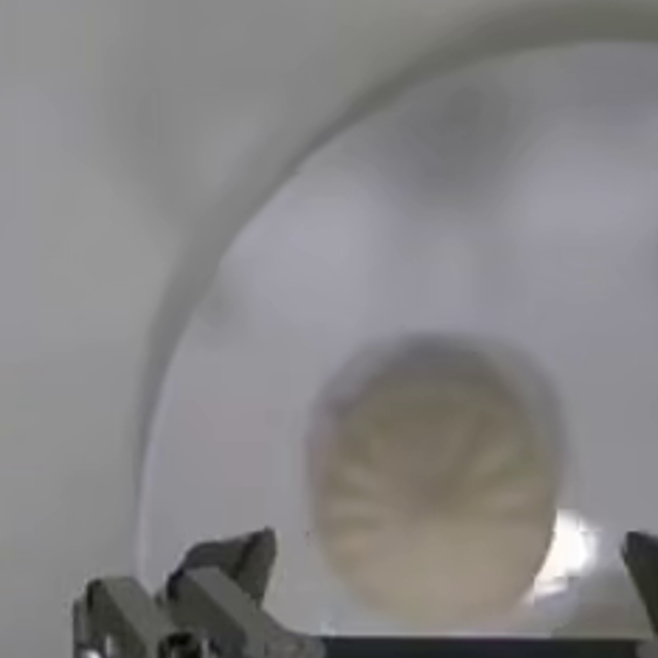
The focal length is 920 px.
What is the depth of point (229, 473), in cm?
30.6
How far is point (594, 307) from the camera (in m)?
0.320
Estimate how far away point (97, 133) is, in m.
0.318
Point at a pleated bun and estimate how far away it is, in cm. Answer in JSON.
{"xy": [437, 479], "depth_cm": 31.7}
